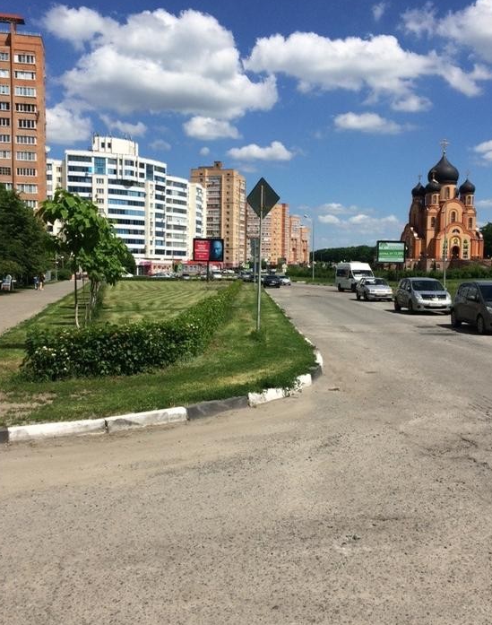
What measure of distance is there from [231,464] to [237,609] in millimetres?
2276

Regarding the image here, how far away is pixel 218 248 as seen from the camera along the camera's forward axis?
71380 millimetres

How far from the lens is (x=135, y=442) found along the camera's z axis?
611 centimetres

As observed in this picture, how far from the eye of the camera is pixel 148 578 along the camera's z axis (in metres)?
3.35

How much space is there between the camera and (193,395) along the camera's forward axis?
7584 mm

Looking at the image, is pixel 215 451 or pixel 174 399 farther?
pixel 174 399

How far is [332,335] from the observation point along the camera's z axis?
1665 centimetres

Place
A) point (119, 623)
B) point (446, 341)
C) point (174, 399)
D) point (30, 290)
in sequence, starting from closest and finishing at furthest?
point (119, 623)
point (174, 399)
point (446, 341)
point (30, 290)

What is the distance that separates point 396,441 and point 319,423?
1.08m

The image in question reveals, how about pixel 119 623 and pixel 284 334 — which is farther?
pixel 284 334

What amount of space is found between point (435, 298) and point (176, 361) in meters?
17.4

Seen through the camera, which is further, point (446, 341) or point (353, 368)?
point (446, 341)

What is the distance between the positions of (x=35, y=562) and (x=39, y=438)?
9.51 ft

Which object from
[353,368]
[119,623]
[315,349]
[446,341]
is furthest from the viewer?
[446,341]

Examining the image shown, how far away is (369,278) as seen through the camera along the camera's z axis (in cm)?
3855

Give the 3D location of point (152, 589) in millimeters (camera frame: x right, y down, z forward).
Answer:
(-507, 1511, 3236)

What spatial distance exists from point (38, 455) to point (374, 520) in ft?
11.0

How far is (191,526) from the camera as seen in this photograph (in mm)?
3987

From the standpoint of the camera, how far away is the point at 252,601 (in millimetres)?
3103

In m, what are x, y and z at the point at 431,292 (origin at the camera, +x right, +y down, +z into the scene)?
(8.05, -0.85, 25.05)

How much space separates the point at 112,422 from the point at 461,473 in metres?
3.72

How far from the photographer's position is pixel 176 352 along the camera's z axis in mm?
10106

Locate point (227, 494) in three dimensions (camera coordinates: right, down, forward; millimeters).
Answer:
(-145, 1412, 4568)
